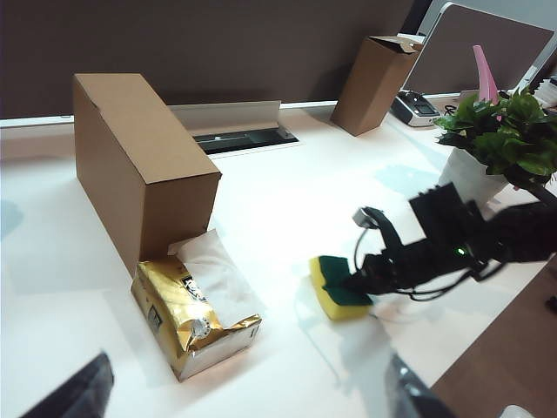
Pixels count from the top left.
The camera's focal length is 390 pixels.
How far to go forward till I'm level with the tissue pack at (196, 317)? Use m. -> That'd be 0.258m.
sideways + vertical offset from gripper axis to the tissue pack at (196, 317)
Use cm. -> Go 9.2cm to the left and 23.4cm down.
